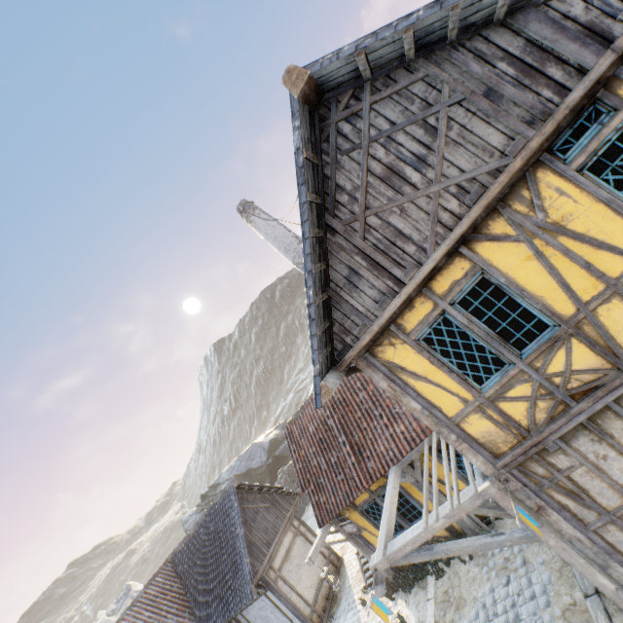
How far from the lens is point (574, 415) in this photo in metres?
4.50

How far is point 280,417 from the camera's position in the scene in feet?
191

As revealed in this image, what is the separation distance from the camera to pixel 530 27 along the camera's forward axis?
11.8 ft

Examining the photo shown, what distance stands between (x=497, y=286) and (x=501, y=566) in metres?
7.21

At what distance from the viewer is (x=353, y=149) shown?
4543mm

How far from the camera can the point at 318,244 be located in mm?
4781

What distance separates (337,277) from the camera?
506 cm

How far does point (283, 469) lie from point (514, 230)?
2797 centimetres

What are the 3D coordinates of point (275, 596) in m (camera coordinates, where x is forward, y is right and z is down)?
(11.68, -1.33, 10.68)

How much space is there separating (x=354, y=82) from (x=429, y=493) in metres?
9.64

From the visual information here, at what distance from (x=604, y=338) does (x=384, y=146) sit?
13.0 feet

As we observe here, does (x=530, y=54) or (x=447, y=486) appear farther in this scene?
(x=447, y=486)

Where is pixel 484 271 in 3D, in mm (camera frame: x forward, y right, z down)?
(4539, 2518, -589)

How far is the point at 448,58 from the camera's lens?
3910 mm

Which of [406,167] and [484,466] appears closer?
[406,167]

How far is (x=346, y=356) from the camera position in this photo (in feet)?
17.3

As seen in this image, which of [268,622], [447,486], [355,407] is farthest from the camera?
[268,622]

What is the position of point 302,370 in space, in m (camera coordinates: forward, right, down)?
(77.81, -2.31, 14.71)

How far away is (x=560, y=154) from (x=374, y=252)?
2.59 meters

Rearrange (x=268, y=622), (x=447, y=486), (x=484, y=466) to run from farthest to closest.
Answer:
(x=268, y=622) > (x=447, y=486) > (x=484, y=466)

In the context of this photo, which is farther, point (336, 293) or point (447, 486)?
point (447, 486)

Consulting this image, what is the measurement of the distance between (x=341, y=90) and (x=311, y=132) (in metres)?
0.71

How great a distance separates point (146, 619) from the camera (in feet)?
44.2
